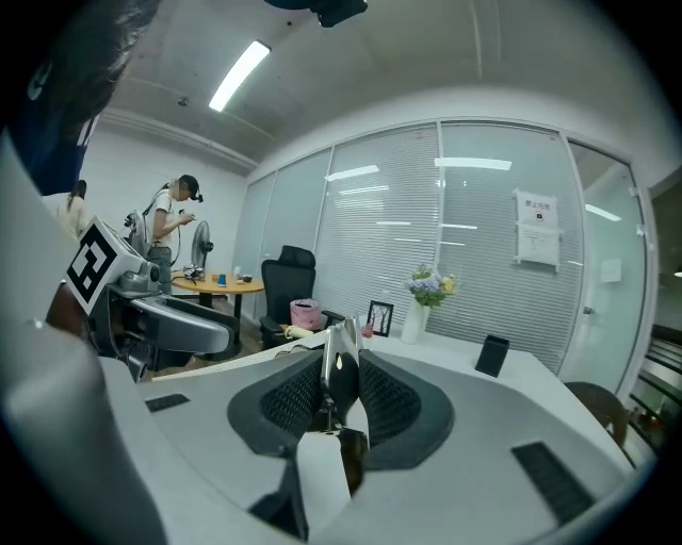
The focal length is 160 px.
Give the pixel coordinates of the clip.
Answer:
(340,373)

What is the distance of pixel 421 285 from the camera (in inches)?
22.58

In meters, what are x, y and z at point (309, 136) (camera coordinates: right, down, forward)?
(-0.433, -1.852, 1.776)

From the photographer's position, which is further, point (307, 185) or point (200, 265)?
point (200, 265)

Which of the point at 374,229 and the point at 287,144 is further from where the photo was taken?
the point at 287,144

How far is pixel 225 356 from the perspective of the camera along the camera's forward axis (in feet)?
4.162

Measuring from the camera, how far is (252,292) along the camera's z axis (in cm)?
123.2

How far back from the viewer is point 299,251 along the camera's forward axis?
4.331 feet

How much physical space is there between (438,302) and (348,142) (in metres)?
1.751

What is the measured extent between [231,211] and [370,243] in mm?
2810

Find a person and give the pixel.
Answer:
[171, 229]

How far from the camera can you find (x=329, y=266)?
4.772 feet

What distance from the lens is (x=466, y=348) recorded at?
0.591 m

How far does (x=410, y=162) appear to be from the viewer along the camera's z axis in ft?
3.557

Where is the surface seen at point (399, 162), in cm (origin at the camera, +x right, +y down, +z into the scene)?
(47.4, -92.1, 113.8)

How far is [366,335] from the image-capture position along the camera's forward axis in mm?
559

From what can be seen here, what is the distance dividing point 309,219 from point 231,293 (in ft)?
3.382

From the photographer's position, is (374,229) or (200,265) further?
(200,265)

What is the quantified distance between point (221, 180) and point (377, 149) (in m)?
2.838
